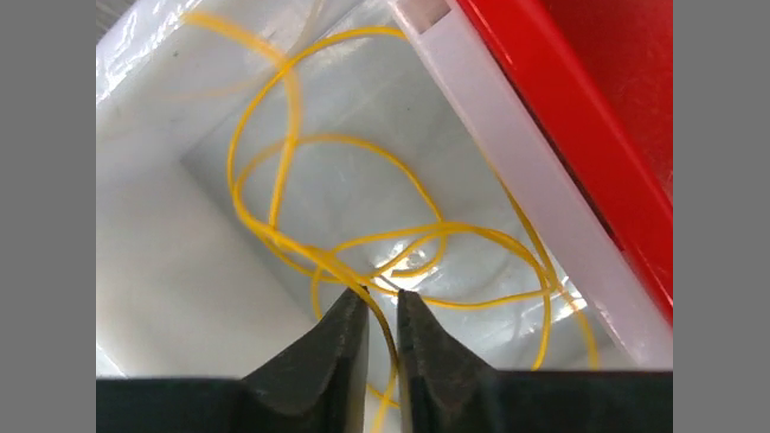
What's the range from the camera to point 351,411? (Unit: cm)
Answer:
10.0 cm.
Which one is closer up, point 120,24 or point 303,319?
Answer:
Point 120,24 is closer.
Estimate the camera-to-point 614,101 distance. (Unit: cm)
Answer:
Maybe 15.8 cm.
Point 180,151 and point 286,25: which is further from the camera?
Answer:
Point 180,151 is the farther one.
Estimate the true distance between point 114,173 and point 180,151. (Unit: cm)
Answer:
Just about 3.6 cm.
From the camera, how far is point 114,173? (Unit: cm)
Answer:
It's 14.4 cm away.
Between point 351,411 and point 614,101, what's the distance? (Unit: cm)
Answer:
It's about 12.2 cm.
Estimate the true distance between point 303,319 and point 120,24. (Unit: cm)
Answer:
Roughly 12.7 cm.
